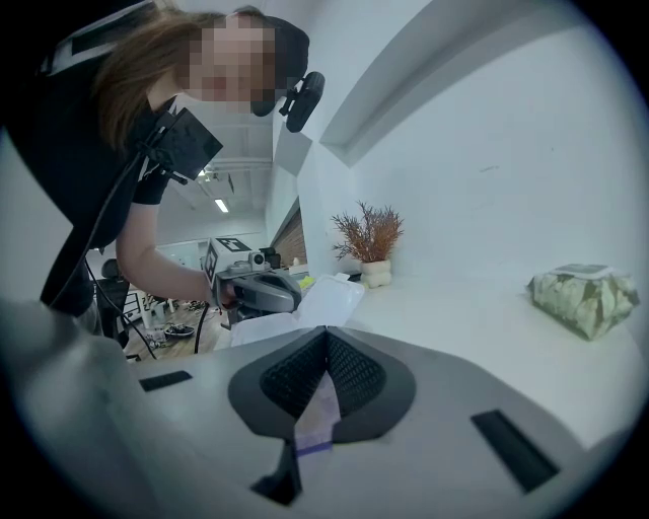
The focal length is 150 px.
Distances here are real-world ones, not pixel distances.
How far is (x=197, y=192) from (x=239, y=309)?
5301mm

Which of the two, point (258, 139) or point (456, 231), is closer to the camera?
point (456, 231)

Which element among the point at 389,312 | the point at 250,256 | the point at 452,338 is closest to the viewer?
the point at 452,338

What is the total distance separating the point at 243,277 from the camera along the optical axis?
217 mm

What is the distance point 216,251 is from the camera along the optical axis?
20.8 cm

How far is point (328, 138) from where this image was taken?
0.704 metres

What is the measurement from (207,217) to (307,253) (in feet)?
18.206

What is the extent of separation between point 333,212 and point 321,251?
8.33 inches

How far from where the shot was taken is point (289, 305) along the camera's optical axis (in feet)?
0.604

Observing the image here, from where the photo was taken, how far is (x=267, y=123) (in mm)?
2140

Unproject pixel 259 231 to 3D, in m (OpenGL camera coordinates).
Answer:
(-2.428, 0.867, -5.221)

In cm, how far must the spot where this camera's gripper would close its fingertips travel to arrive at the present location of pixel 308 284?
45.2

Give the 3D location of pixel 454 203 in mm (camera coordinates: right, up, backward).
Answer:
(364, 149, -350)

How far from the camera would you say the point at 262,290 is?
0.621 ft

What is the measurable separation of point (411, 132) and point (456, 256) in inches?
17.78

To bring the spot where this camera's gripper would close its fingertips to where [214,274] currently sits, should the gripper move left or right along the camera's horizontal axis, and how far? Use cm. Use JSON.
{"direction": "left", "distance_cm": 16.7}

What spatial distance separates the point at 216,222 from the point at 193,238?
3.342 feet

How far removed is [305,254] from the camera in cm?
193.8

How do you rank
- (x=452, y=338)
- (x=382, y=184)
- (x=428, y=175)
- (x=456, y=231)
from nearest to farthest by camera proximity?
1. (x=452, y=338)
2. (x=456, y=231)
3. (x=428, y=175)
4. (x=382, y=184)

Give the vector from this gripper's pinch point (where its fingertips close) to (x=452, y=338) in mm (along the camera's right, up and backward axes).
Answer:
(177, -58, -52)

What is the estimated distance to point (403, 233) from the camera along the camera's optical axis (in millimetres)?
539

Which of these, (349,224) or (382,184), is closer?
(349,224)

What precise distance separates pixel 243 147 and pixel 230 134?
44.9cm

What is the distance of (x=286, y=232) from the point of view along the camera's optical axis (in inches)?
111.79

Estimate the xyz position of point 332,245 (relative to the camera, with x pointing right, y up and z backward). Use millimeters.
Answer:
(25, 47, -721)

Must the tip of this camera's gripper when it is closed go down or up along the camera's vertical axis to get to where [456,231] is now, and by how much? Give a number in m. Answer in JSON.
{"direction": "up", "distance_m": 0.122}

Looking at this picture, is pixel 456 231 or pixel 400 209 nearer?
pixel 456 231
